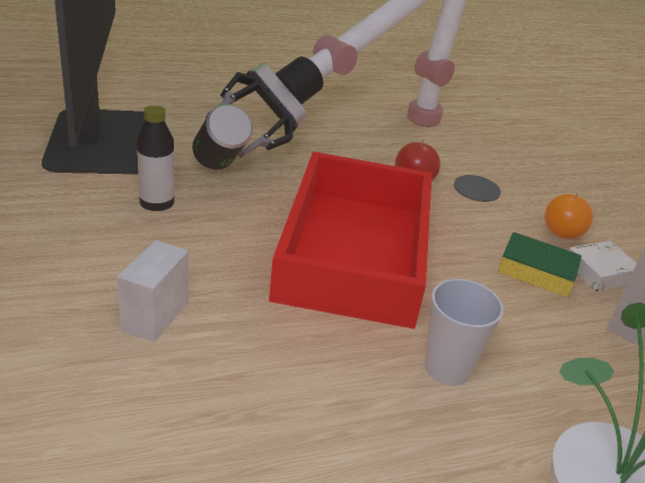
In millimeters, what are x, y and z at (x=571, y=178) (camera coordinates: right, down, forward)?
(486, -122, 1314)

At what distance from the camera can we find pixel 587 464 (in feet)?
2.05

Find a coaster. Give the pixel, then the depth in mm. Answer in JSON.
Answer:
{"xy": [477, 187], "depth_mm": 1235}

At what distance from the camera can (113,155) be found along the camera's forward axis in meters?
1.17

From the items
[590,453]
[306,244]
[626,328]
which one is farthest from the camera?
[306,244]

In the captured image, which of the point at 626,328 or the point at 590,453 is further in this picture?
the point at 626,328

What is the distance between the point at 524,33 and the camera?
204.4cm

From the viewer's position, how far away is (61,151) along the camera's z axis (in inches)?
45.73

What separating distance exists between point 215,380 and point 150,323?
4.13 inches

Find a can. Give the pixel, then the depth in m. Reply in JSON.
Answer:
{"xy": [221, 137], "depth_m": 1.058}

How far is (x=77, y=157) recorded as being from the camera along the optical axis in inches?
45.39

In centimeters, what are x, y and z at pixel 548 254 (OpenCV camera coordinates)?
(34.5, 2.0, 103.0)

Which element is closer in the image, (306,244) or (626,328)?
(626,328)

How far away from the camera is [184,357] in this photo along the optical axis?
32.83 inches

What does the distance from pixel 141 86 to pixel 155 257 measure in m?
0.70

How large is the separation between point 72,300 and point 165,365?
16.6 cm

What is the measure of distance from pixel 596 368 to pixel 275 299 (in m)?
0.43

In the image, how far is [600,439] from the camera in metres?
0.65

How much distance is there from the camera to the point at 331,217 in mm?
1106
